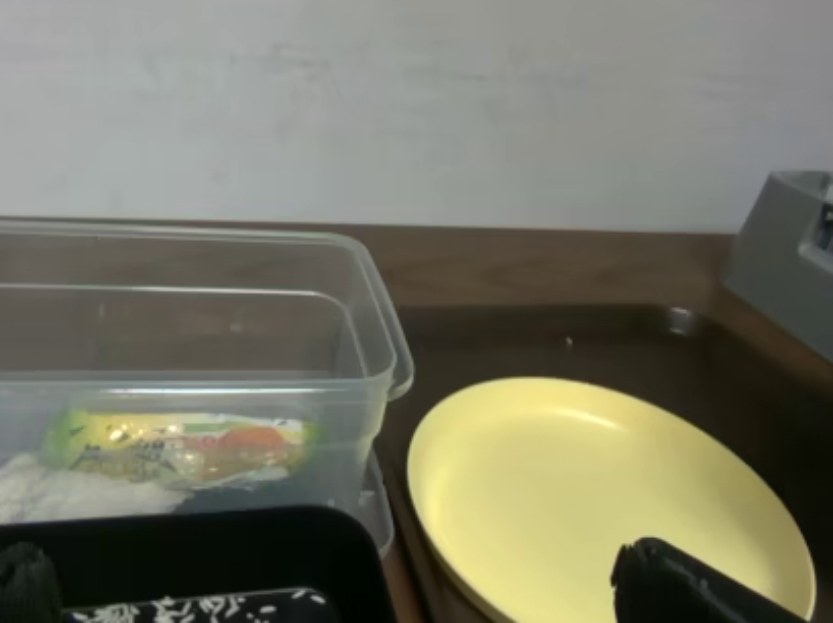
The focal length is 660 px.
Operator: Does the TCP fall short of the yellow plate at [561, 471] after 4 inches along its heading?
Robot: Yes
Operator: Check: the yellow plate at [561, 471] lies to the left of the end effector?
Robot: No
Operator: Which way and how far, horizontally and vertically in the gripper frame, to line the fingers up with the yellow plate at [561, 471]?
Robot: Right by 4.8 inches and down by 5.6 inches
